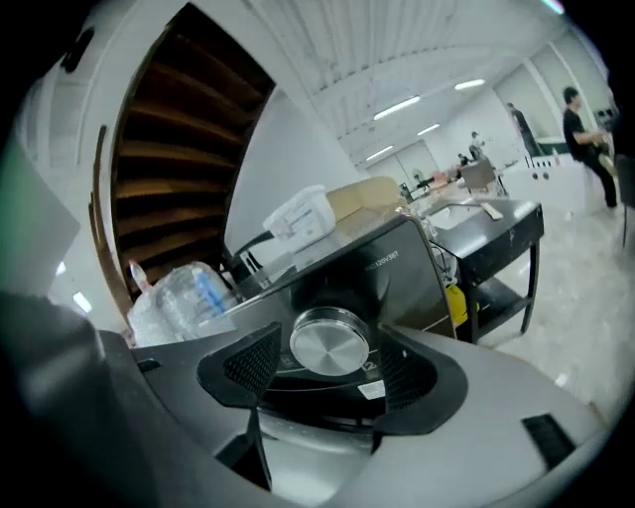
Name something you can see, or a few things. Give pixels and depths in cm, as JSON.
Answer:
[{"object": "round brushed-metal dial", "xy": [329, 344], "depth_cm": 10.0}]

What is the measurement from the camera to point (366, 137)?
356.4cm

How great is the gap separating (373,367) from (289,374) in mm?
92

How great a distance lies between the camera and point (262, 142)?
133.5 centimetres

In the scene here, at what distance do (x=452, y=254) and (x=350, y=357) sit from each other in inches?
23.63

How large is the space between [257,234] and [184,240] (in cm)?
80.7

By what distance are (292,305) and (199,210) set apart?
175.0cm

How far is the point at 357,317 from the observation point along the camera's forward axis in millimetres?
106

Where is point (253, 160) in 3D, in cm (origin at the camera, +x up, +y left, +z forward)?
(101.3, 75.8, 139.6)

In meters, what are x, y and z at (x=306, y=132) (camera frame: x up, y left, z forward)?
(1.276, 0.178, 1.328)

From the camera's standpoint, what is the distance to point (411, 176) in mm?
5094

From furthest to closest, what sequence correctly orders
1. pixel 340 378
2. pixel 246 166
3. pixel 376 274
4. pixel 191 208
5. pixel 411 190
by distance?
1. pixel 411 190
2. pixel 246 166
3. pixel 191 208
4. pixel 340 378
5. pixel 376 274

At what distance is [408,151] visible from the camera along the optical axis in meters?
4.682

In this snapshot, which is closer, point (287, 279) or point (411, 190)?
point (287, 279)

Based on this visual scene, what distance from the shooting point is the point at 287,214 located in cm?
29.6

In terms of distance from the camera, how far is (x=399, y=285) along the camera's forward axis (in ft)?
0.324

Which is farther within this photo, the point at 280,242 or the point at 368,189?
the point at 368,189

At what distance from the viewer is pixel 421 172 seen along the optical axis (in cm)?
489.4
